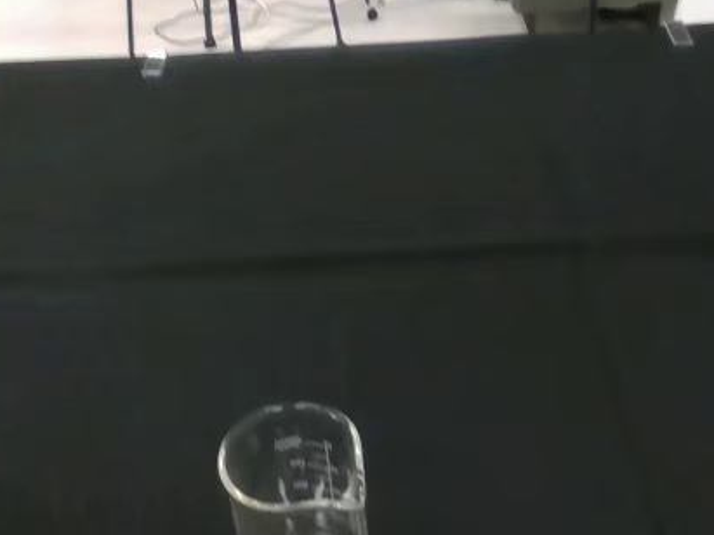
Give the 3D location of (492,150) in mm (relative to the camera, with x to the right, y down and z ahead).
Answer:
(111, -96, 869)

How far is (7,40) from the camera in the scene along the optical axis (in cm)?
276.6

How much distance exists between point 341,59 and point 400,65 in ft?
0.18

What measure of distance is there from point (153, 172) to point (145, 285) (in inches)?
5.72

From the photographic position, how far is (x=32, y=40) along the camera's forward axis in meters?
2.76

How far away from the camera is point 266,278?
0.75m

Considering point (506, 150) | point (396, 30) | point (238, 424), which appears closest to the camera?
point (238, 424)

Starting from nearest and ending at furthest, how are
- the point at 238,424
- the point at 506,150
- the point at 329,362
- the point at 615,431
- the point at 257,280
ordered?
the point at 238,424 < the point at 615,431 < the point at 329,362 < the point at 257,280 < the point at 506,150

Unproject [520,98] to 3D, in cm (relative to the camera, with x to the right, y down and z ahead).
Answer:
(14.3, -14.9, 93.1)

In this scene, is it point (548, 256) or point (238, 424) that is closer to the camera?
point (238, 424)

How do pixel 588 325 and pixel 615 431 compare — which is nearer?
pixel 615 431

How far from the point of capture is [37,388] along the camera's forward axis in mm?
675

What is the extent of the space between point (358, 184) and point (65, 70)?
1.127 feet

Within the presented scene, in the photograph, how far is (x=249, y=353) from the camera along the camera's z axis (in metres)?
0.69

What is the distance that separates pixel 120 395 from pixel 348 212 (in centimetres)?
23.4

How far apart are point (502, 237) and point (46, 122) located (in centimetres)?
42.1

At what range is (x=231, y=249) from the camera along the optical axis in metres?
0.78

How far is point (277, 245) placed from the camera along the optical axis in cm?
78.0

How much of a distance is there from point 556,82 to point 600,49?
0.07 metres

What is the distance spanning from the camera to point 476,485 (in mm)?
596

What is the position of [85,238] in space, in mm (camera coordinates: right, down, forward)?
(-202, -21, 799)

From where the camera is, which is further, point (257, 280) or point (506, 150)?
point (506, 150)

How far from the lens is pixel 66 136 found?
2.999 feet
